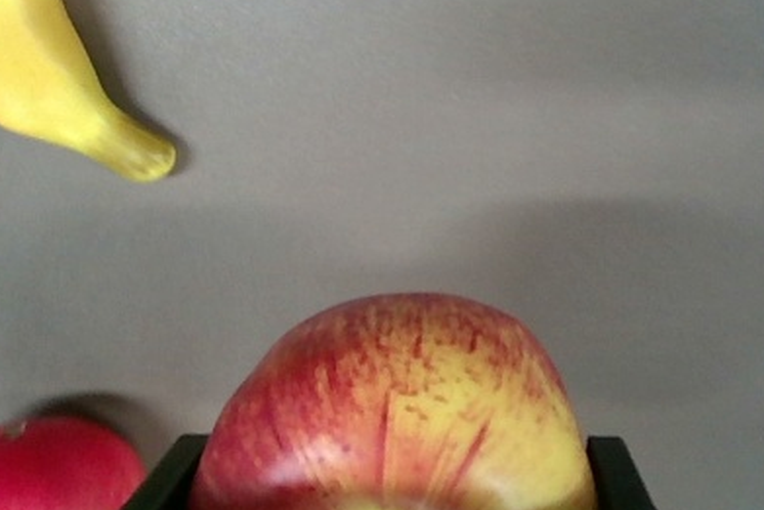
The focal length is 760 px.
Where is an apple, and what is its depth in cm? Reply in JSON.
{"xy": [395, 507], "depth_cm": 11.4}
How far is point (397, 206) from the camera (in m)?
0.256
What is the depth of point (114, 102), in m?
0.251
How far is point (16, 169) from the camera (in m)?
0.259
